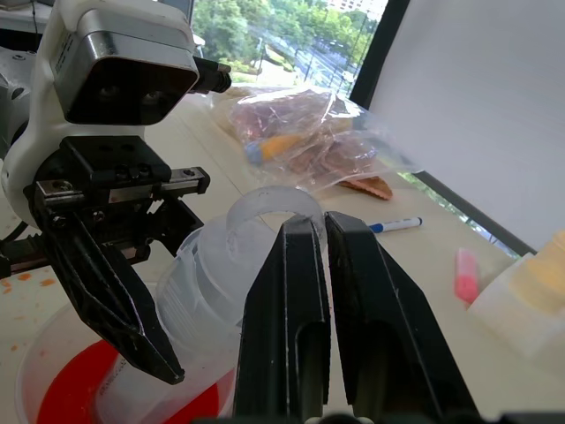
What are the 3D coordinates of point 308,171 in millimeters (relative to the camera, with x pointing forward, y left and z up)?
(529, -46, 61)

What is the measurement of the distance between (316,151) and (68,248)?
47.0cm

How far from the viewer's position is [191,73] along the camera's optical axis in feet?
0.424

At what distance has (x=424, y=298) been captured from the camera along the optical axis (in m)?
0.067

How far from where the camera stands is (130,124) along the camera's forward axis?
0.151 meters

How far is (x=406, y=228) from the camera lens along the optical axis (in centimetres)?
55.1

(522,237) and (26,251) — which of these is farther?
(522,237)

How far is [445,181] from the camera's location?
75.0 cm

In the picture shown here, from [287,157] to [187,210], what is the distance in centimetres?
38.9

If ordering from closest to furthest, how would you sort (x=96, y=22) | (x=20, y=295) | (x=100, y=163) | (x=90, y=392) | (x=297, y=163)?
(x=96, y=22), (x=100, y=163), (x=90, y=392), (x=20, y=295), (x=297, y=163)

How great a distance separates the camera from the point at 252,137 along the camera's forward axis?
1.901ft

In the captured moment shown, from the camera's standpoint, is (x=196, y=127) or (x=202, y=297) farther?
(x=196, y=127)

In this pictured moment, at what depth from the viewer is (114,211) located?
15.5 cm

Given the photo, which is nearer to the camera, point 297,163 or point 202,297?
point 202,297

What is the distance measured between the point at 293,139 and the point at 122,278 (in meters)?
0.482

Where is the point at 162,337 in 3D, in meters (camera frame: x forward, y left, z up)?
(0.115, 0.038, -0.042)

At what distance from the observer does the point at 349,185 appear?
579 mm

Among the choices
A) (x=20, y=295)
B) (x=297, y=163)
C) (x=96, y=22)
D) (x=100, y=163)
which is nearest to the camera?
(x=96, y=22)

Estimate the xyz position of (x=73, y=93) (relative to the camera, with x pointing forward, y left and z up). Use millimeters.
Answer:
(120, 71, 42)

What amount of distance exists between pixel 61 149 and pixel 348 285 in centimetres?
13.4

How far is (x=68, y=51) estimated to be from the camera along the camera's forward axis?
11.6cm

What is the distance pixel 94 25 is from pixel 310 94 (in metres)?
0.591

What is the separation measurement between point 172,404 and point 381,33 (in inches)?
34.34
